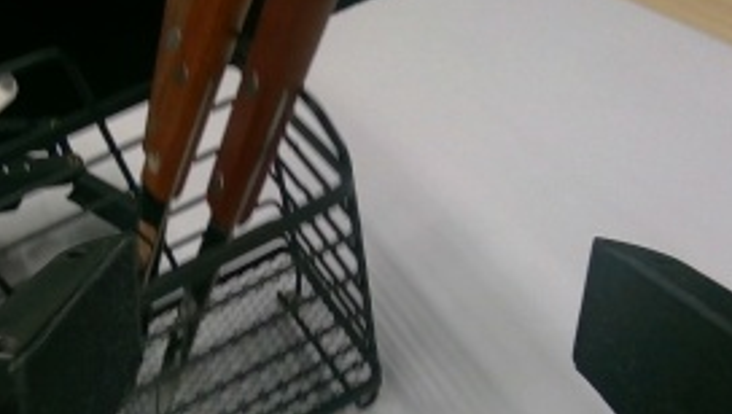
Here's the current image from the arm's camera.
Which one is farther, camera-wise: the basket seen at <297, 305> or point <257, 57>? The basket seen at <297, 305>
Can you tell how much farther the camera is from point <480, 162> than from point <281, 288>, in cm? A rough figure will do. 5 cm
How far back from the lens is point <388, 87>, in cm? A rough figure will do. 38 cm
From where this photo was taken, how far away is point <257, 157>, in cm? A rough figure will do. 14 cm
Camera-to-point <534, 240> range, in cm? A rough figure will do. 29 cm
What distance separates point <730, 197> from the camera, in cm? A rough figure will do. 30 cm
